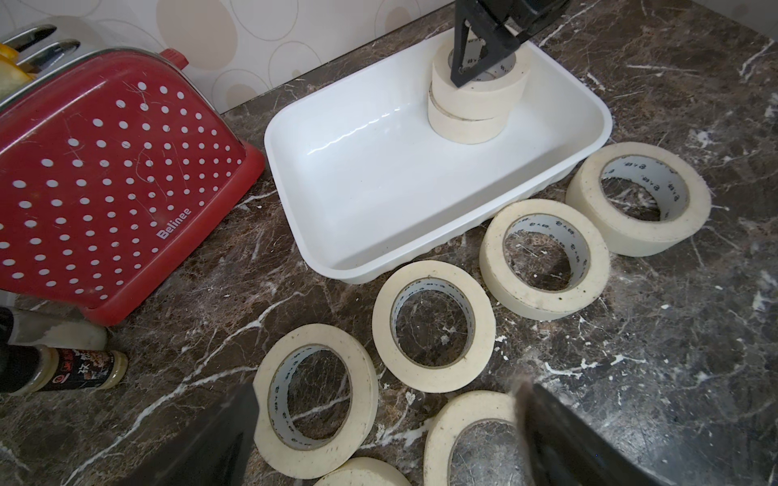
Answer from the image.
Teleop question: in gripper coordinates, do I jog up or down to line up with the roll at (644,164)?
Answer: Up.
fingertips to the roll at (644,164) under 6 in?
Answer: Nope.
